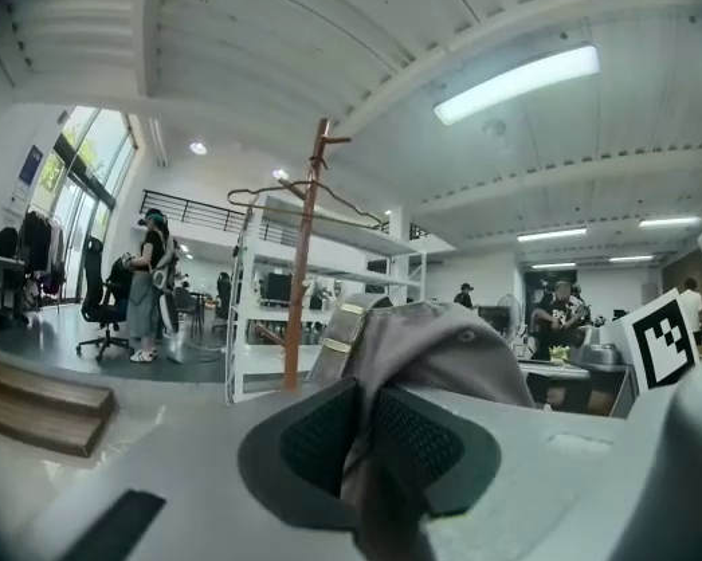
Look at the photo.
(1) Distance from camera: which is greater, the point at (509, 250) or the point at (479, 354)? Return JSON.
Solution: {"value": "point at (509, 250)"}
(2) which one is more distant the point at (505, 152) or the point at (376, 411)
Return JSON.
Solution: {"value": "point at (505, 152)"}
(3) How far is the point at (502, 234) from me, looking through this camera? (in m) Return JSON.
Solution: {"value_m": 3.57}
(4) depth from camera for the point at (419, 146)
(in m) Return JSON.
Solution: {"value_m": 1.95}
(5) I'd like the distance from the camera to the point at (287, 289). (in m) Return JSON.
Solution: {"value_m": 3.53}
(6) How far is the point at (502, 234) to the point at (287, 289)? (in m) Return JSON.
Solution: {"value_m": 4.47}
